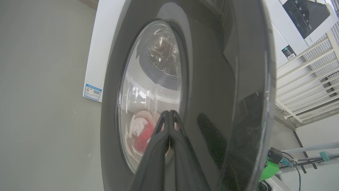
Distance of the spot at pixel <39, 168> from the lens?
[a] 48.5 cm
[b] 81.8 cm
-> [a]
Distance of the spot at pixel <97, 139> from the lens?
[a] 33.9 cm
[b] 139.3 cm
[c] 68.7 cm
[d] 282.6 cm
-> [c]
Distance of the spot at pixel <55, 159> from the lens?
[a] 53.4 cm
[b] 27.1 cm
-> [a]
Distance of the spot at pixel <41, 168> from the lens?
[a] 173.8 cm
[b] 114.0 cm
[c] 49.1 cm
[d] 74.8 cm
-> [c]
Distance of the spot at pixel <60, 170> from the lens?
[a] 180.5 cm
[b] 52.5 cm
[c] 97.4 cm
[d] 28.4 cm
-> [b]
